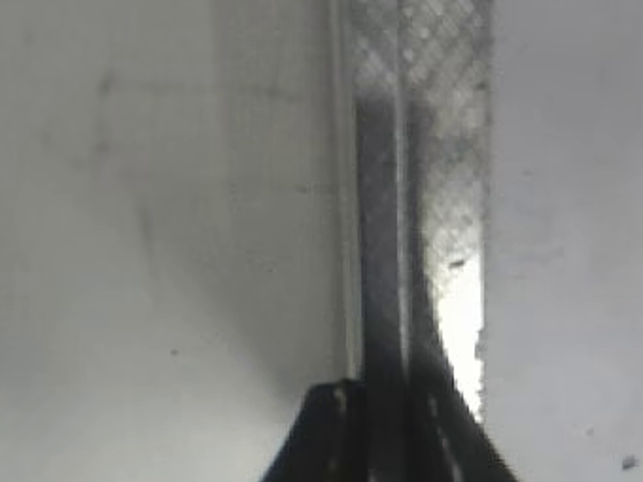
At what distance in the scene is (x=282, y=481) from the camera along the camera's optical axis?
0.095 m

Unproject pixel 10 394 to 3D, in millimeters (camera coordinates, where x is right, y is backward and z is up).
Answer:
(-41, -126, -20)

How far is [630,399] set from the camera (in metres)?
0.127

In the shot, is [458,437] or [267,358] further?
[267,358]

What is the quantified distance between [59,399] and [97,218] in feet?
0.088

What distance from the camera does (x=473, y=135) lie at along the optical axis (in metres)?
0.110

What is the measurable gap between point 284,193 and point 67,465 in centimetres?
5.2

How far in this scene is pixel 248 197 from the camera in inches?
4.46

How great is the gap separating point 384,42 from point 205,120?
0.023 metres

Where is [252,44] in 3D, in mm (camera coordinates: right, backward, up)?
(-8, -106, 22)

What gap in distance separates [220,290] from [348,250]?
0.018m

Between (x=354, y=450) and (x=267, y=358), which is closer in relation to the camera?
(x=354, y=450)

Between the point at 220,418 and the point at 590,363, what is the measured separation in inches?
2.00

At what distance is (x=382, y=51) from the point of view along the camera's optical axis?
10.5 cm

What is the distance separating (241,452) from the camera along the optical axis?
0.133 meters

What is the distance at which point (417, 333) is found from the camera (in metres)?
0.117

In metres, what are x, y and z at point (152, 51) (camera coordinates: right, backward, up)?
(-0.019, -0.107, 0.022)

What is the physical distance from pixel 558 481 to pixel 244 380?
0.047 m

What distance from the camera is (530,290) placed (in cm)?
11.8

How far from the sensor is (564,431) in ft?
0.419
